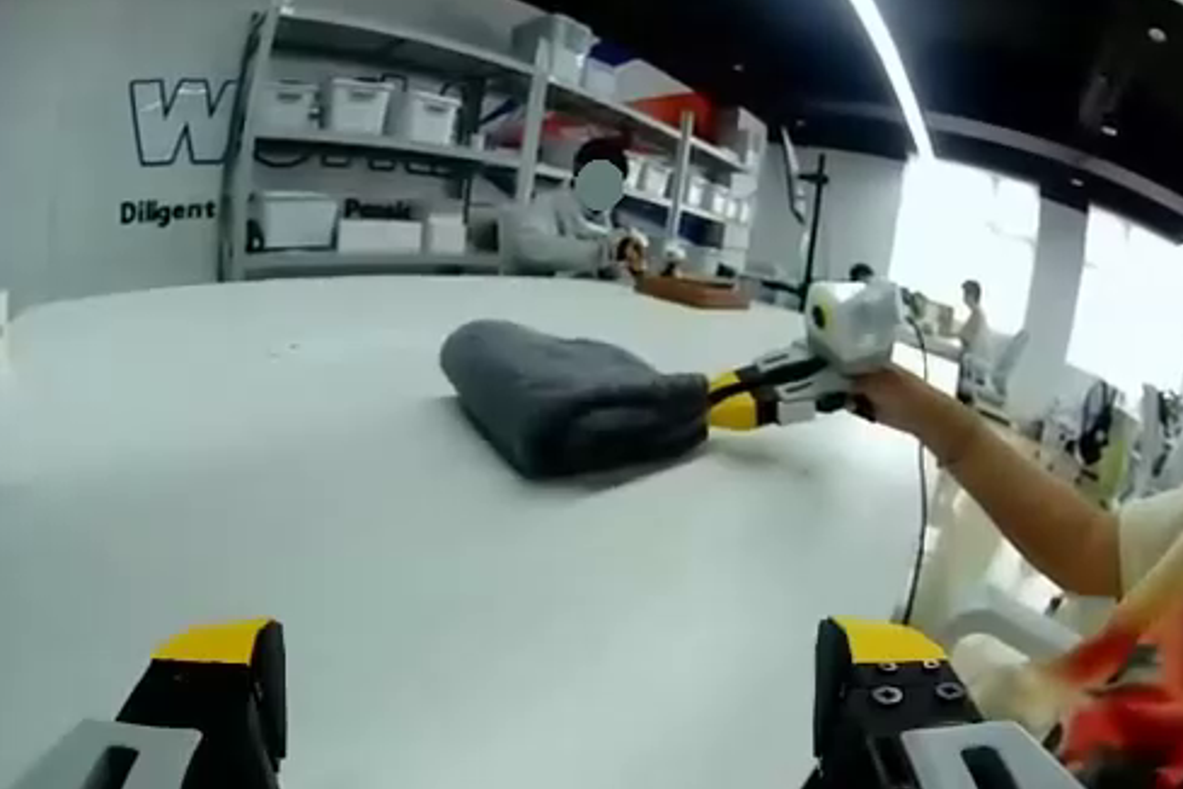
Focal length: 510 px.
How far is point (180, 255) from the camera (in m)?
2.067
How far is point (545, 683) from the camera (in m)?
0.176
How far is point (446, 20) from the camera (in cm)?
254.9
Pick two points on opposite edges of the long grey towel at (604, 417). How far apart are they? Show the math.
Physical size ≈ 20.2 cm
Endpoints: (453, 385), (701, 439)
Size in pixels = sqrt((701 - 453)^2 + (439 - 385)^2) = 254 px
